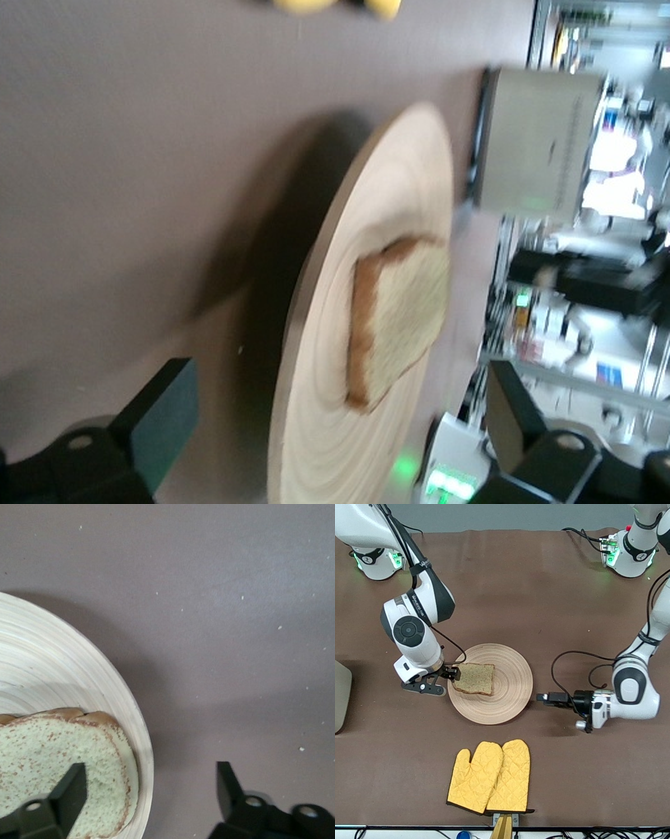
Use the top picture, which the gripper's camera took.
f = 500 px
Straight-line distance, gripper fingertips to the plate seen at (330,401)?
Approx. 0.189 metres
